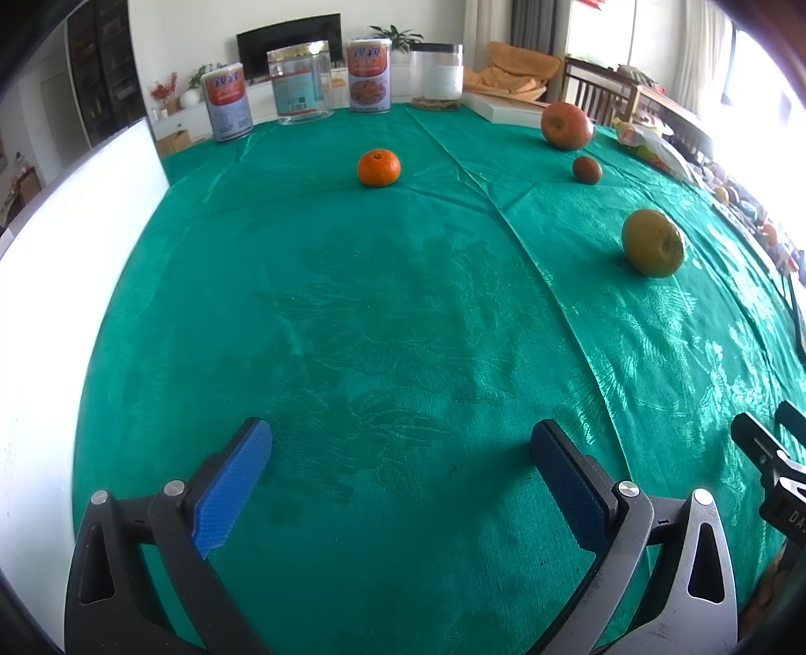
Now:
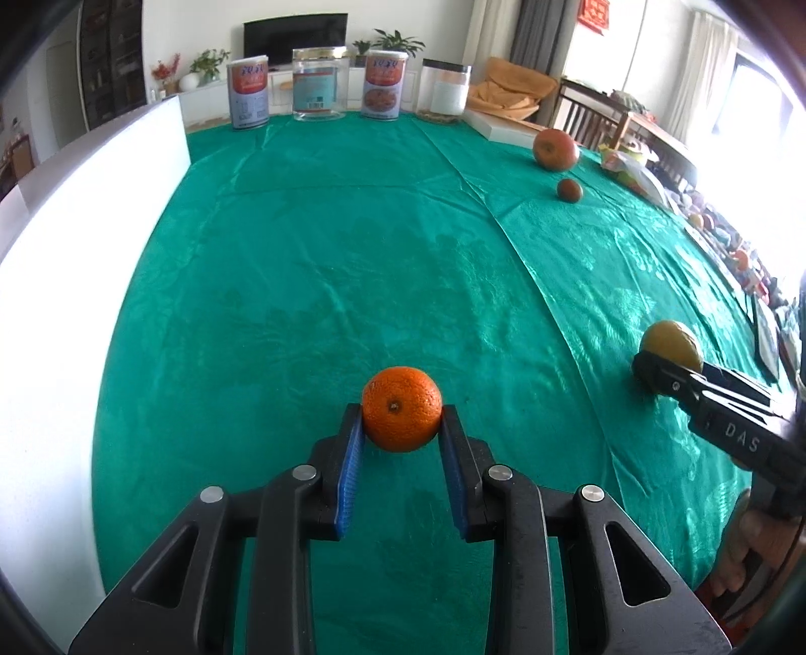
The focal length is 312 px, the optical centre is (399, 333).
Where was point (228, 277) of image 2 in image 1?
[185, 318]
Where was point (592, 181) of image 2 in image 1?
[611, 158]
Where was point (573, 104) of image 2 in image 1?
[580, 82]
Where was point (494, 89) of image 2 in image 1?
[499, 74]
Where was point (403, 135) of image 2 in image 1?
[394, 125]
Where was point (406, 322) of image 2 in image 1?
[377, 364]
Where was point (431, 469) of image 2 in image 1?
[401, 560]
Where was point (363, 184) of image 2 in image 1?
[342, 186]
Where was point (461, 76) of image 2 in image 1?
[453, 57]
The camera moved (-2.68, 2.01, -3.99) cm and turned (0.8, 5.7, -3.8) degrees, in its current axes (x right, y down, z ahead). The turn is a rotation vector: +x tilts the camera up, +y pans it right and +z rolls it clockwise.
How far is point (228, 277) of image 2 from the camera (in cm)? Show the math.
Same point in image 1: (185, 318)
Lens distortion: too large to triangulate
Estimated depth ≈ 17.5 cm
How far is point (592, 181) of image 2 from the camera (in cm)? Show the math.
Same point in image 1: (611, 158)
Lens distortion: too large to triangulate
Estimated depth ≈ 39.1 cm
